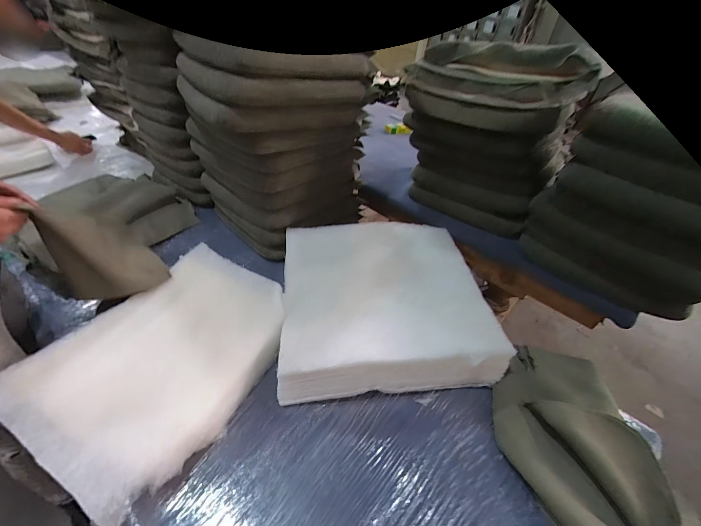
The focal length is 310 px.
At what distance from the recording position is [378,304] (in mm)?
809

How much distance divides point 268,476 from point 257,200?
691mm

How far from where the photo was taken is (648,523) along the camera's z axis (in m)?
0.554

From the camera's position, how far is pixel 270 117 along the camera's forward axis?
75.0cm

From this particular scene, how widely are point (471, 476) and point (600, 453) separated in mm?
261

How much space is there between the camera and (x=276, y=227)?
3.135 ft

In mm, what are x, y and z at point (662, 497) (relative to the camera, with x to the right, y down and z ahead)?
(570, 428, 563)

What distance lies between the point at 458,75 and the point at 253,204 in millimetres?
680

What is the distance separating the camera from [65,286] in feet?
2.779

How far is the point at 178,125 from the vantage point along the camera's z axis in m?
1.054

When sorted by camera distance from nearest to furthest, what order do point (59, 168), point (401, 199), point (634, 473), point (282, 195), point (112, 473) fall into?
1. point (112, 473)
2. point (634, 473)
3. point (282, 195)
4. point (401, 199)
5. point (59, 168)

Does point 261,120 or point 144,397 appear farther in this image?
point 261,120

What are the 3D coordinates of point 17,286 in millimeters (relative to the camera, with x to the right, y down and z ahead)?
(-873, 62, 807)

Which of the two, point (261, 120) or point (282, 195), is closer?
point (261, 120)

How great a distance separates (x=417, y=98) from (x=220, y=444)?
1027 mm

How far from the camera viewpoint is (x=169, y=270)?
0.873m

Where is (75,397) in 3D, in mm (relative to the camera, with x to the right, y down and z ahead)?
(-541, 264, 606)

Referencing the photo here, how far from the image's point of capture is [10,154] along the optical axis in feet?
4.455

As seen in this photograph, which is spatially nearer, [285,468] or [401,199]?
[285,468]

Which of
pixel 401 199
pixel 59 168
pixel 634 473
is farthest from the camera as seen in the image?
pixel 59 168

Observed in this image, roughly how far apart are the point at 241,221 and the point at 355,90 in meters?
0.552

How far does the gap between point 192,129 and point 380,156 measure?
0.864m

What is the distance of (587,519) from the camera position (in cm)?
54.0
